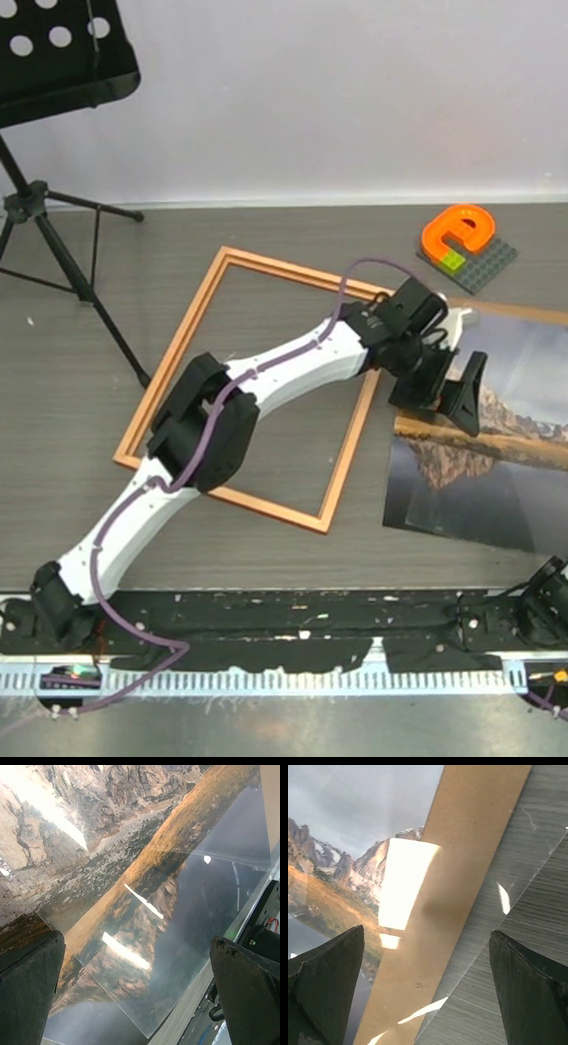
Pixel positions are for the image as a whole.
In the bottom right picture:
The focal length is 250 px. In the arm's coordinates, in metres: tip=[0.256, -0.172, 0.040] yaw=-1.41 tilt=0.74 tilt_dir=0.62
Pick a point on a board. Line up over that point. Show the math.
Board: at (461, 852)
Going straight down, the gripper lands at: (440, 920)
Error right in the image: about 0.014 m
Error up in the image: about 0.046 m
Image right, in the arm's axes = (cos(yaw), sin(yaw)) = (cos(-1.41), sin(-1.41)) = (0.160, -0.987)
Image up, in the arm's axes = (-sin(yaw), cos(yaw)) = (0.987, 0.160)
Move = error right * image right + error up * image up = 0.014 * (0.160, -0.987) + 0.046 * (0.987, 0.160) = (0.048, -0.006) m
New position = tip + move = (0.256, -0.172) + (0.048, -0.006) = (0.304, -0.178) m
Distance to move = sqrt(0.048^2 + (-0.006)^2) = 0.048 m
Lined up already (within 0.02 m)? 0.048 >= 0.02, so no
